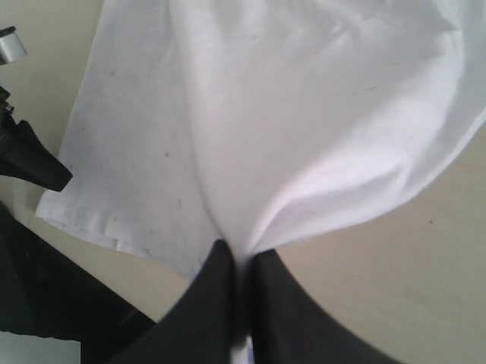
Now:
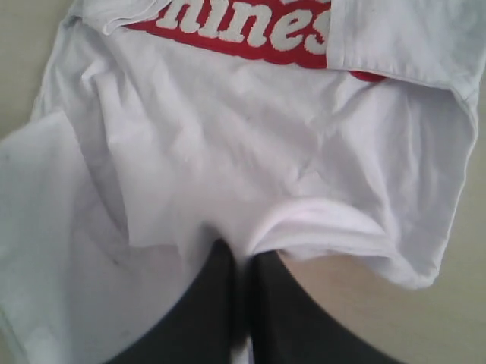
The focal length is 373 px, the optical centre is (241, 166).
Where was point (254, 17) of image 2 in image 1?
out of view
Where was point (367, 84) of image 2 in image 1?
out of view
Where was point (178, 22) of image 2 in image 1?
out of view
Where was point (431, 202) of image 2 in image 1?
out of view
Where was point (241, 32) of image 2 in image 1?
out of view
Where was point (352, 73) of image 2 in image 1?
out of view
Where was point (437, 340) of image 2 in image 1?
[483, 198]
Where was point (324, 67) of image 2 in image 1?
out of view
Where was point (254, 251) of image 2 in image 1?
on the gripper
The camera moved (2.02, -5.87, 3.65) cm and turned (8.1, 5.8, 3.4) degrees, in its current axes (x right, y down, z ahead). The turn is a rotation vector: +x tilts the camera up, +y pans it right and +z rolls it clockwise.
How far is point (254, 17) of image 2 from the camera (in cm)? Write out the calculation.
In image 1: out of view, so can't triangulate
Depth ≈ 36.0 cm
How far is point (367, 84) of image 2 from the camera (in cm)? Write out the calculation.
In image 1: out of view, so can't triangulate
Depth ≈ 29.6 cm
